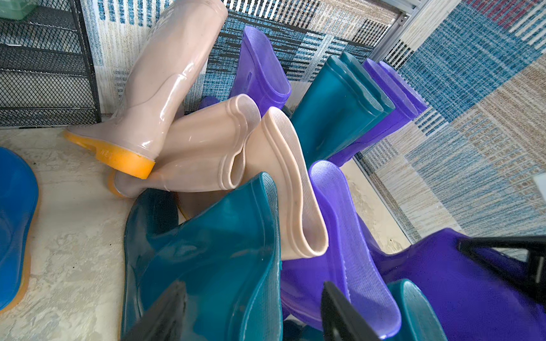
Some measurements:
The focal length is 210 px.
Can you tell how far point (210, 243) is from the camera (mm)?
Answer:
242
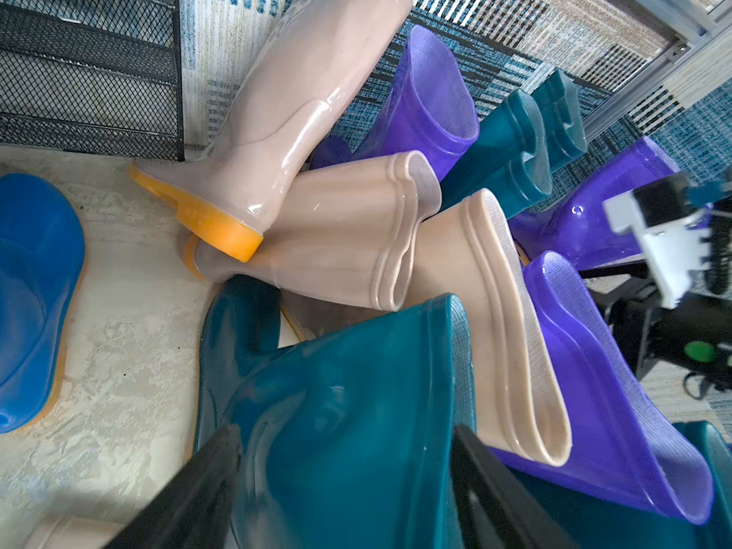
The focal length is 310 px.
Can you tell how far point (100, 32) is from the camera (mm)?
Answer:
306
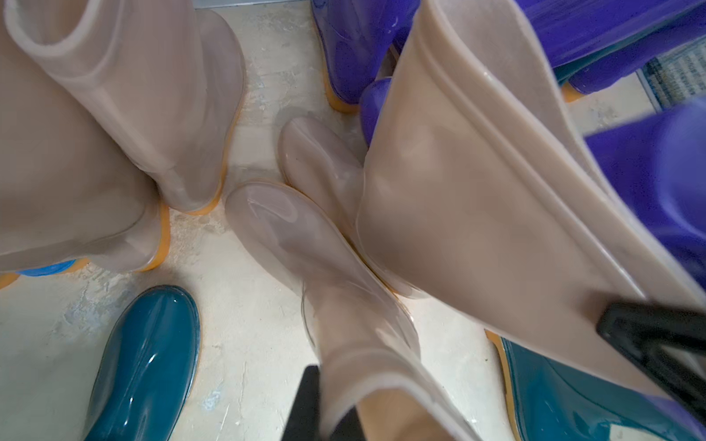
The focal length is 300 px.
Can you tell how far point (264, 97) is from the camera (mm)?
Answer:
384
